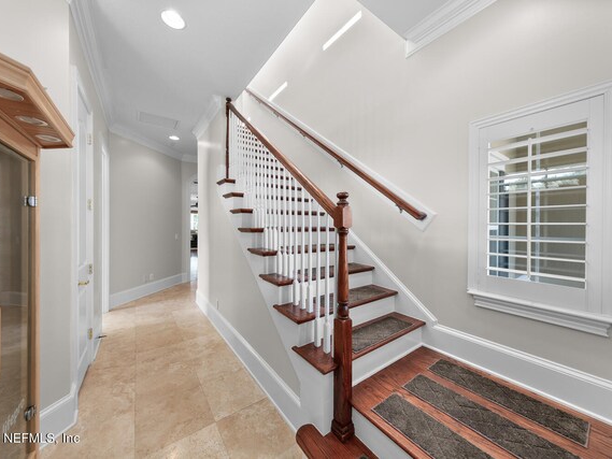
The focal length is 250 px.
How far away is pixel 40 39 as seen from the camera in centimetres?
148

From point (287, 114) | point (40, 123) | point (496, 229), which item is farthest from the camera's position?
point (287, 114)

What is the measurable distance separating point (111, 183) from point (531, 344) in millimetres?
5311

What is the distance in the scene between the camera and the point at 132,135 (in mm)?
4295

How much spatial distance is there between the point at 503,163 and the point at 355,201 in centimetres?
128

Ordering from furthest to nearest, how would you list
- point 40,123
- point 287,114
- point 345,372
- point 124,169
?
point 124,169, point 287,114, point 345,372, point 40,123

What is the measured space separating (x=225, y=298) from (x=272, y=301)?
1290mm

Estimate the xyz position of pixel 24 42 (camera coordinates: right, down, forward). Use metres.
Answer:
(-1.57, -1.04, 1.38)

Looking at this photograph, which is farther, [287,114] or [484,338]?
[287,114]

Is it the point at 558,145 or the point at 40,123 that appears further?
the point at 558,145

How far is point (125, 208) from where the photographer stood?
13.9 ft

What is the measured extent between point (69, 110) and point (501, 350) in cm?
333

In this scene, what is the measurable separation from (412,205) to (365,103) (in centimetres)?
119

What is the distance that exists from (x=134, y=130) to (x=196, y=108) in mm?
1558

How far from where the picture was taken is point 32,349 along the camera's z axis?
3.63 feet

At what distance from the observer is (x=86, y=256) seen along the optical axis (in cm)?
237

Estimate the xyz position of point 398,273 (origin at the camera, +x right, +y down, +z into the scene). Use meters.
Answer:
(0.82, 0.39, 2.25)

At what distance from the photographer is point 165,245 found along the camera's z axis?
506 centimetres

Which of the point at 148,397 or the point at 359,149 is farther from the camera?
the point at 359,149

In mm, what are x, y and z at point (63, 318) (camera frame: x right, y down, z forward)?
(-1658, 610, 1703)

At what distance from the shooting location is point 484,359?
5.69 feet

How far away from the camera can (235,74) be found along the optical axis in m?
2.75

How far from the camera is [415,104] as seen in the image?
211cm
